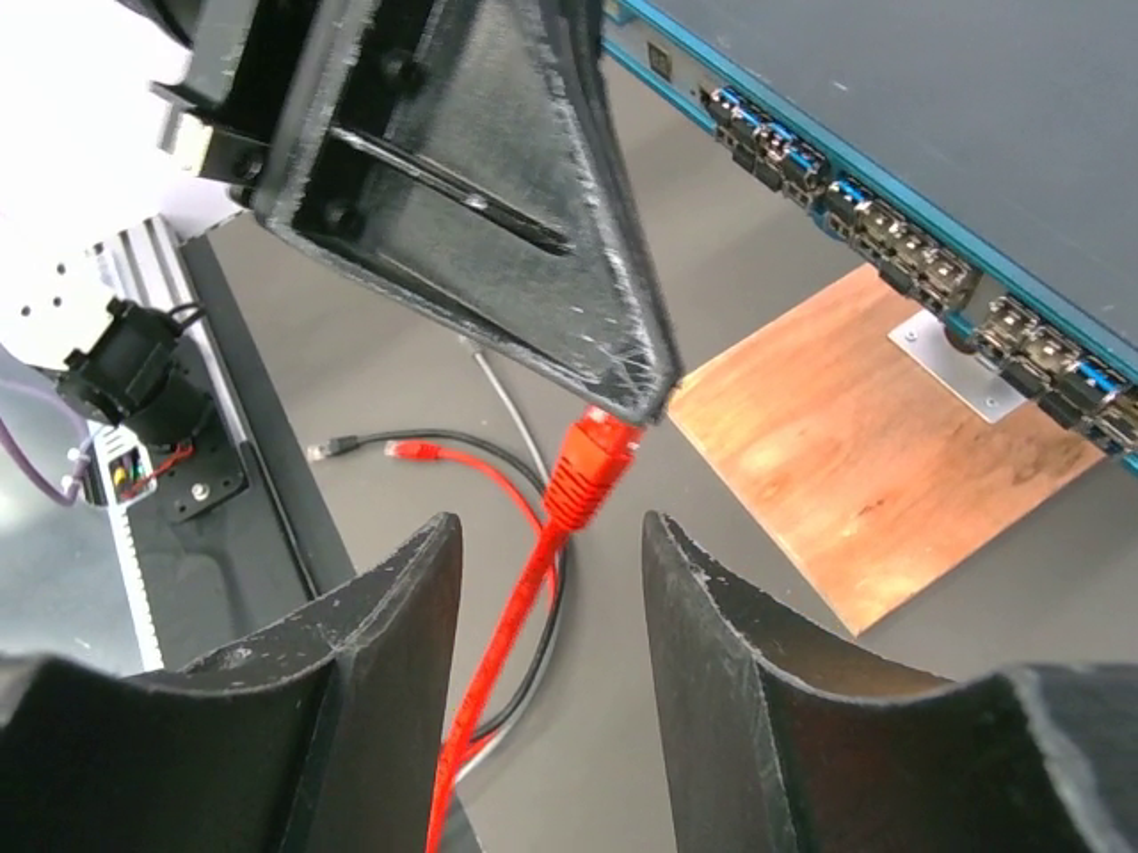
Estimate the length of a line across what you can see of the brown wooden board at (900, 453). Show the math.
Physical size ≈ 22.1 cm
Opposite edges: (784, 316), (979, 547)
Apparent size = √((979 − 784)² + (547 − 316)²) = 302 px
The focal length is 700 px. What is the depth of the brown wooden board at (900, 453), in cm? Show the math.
Depth = focal length × physical size / apparent size = 700 × 22.1 / 302 = 51.2 cm
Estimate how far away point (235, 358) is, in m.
0.672
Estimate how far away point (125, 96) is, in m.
0.692
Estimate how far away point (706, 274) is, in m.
0.607
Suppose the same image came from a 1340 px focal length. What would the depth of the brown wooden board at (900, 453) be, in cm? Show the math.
Depth = focal length × physical size / apparent size = 1340 × 22.1 / 302 = 98.1 cm
